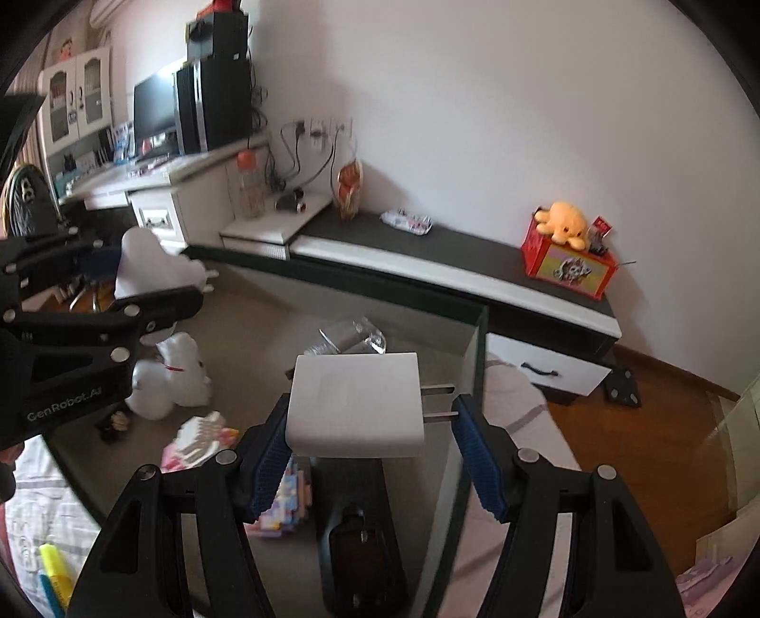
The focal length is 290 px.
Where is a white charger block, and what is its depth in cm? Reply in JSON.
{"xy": [357, 406], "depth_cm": 10.1}
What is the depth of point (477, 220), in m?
1.022
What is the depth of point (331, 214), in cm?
108.3
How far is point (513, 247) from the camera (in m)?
1.018
